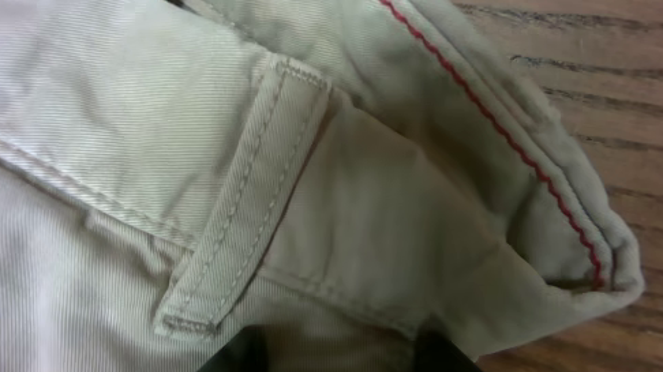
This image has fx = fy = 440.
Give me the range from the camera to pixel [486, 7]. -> 10.1cm.
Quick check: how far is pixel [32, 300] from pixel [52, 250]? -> 1.3cm.
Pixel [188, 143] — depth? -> 9.8cm.
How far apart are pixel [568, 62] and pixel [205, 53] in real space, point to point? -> 8.2cm.
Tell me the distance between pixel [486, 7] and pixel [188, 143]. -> 7.4cm.
